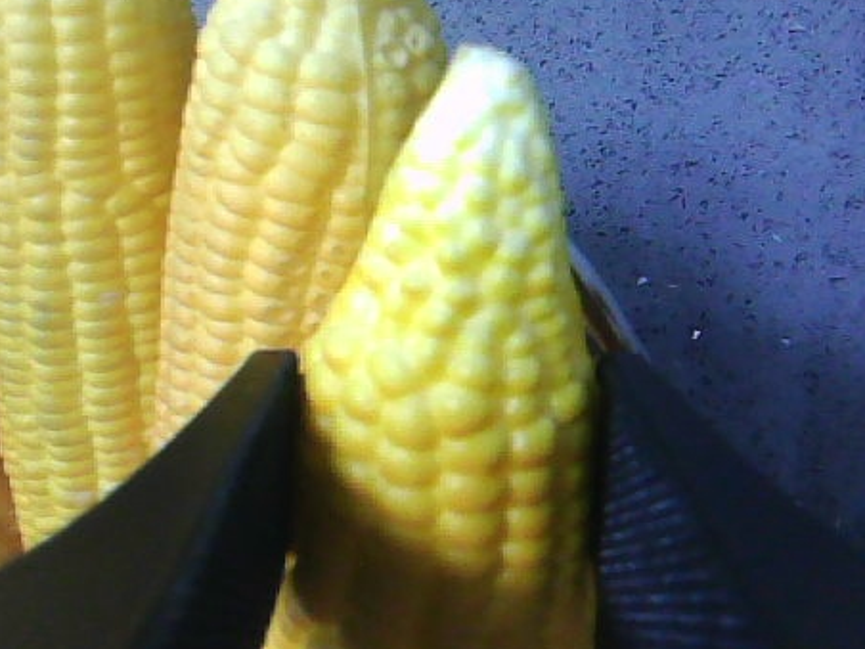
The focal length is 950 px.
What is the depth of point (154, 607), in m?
0.065
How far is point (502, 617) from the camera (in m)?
0.108
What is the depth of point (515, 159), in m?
0.101
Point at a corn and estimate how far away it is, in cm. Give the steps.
Position in the image: (441, 531)
Edge pixels: (303, 361), (588, 363)
Span in pixels = sqrt((588 - 303)^2 + (363 - 361)^2) = 285 px
Physical span ≈ 3.3 cm
Distance from the camera = focal length * physical span / span in pixels = 950 * 3.3 / 285 = 11.0 cm
